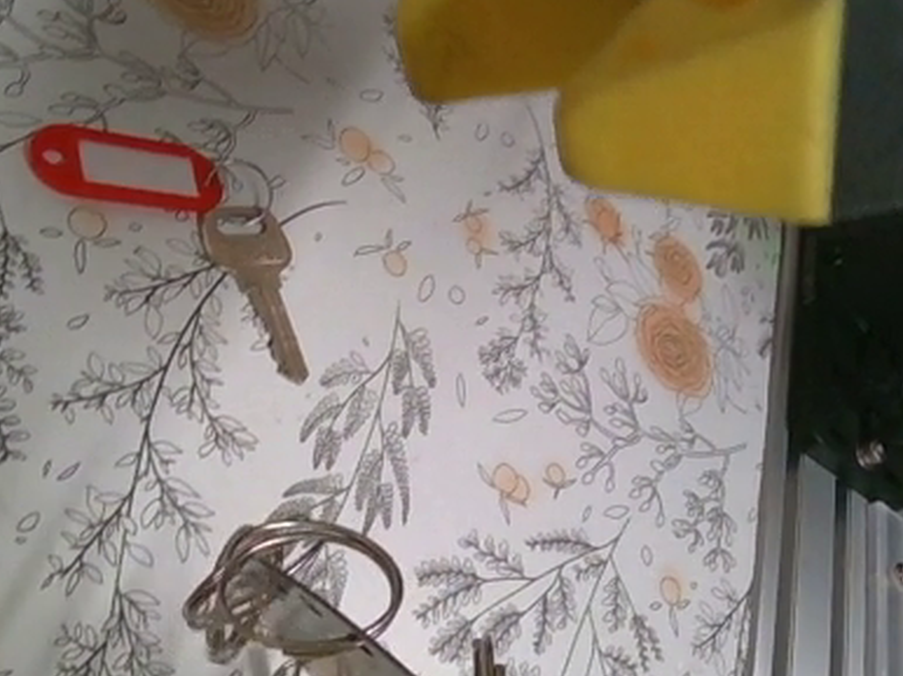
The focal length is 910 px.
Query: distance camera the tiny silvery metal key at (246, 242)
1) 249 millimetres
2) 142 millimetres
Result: 1)
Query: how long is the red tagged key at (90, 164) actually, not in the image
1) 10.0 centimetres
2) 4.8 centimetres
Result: 2)
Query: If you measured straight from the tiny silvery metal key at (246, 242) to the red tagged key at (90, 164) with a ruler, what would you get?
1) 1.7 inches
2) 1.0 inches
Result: 1)
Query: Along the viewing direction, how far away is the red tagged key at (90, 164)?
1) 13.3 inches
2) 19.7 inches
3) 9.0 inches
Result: 3)
